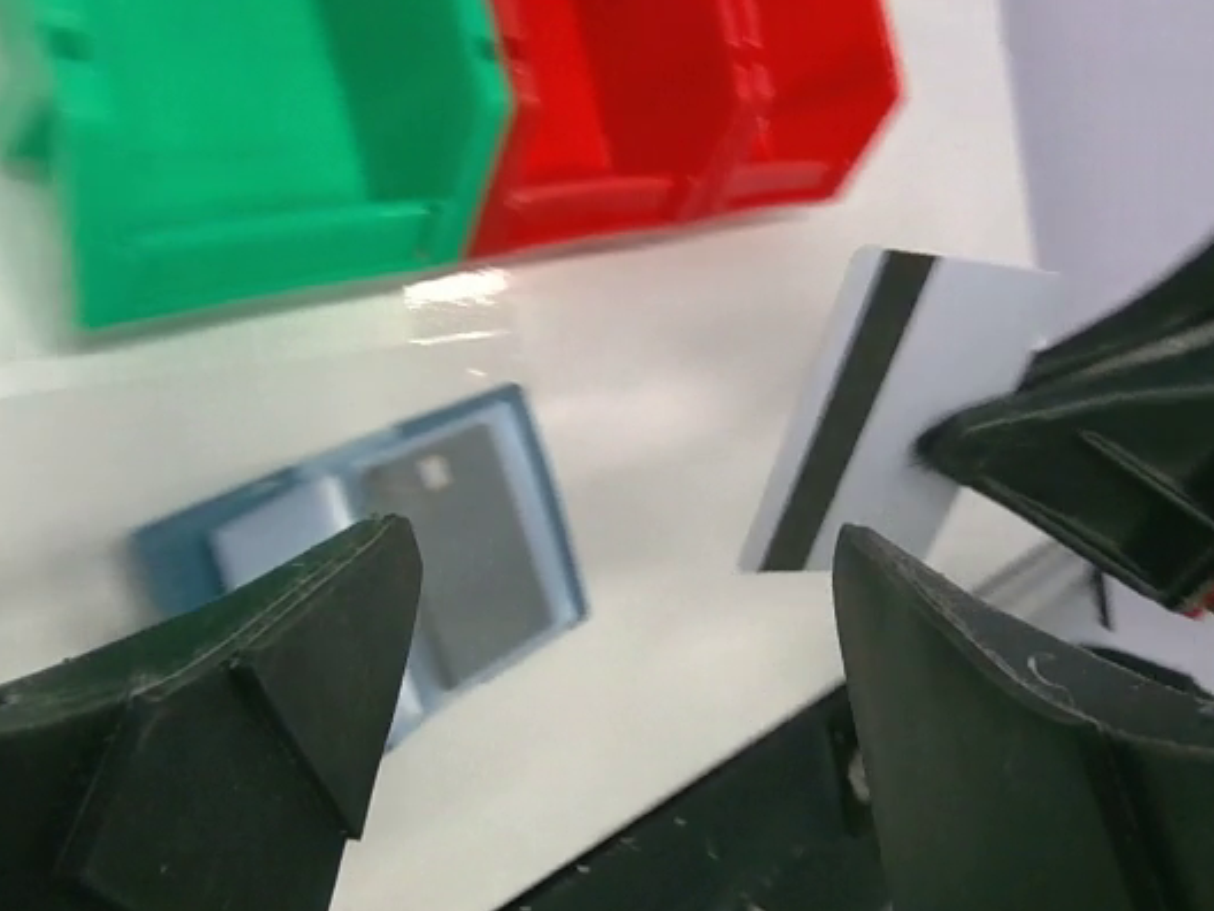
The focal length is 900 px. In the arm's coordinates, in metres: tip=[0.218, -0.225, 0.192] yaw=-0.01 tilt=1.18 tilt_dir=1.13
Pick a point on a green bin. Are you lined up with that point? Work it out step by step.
Green bin: at (244, 134)
Spot straight below the gripper: (233, 531)
Error right in the picture ≈ -0.004 m
Error up in the picture ≈ 0.127 m
Picture right, in the arm's axes = (cos(yaw), sin(yaw)) = (cos(-0.01), sin(-0.01)) = (1.000, -0.010)
Picture up, in the arm's axes = (-sin(yaw), cos(yaw)) = (0.010, 1.000)
Move = error right · picture right + error up · picture up = -0.004 · (1.000, -0.010) + 0.127 · (0.010, 1.000) = (-0.003, 0.127) m
Target = tip + move = (0.218, -0.225) + (-0.003, 0.127) = (0.215, -0.098) m
Length of the move = √((-0.003)² + 0.127²) = 0.127 m
Lined up (within 0.02 m)? 0.127 ≥ 0.02, so no
